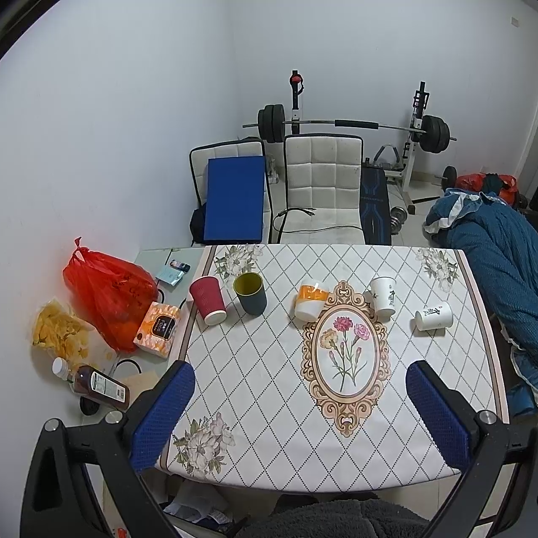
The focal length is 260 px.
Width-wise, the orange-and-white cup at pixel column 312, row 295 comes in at 7 centimeters.
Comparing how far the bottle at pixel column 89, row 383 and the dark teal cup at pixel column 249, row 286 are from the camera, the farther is the dark teal cup.
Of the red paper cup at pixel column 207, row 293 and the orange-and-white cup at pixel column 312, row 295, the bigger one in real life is the red paper cup.
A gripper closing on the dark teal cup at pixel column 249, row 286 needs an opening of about 7 centimeters.
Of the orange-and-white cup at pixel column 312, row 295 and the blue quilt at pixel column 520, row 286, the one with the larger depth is the blue quilt.
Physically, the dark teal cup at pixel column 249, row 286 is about 12 centimeters in length.
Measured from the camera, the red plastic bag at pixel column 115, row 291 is 57 centimeters away.
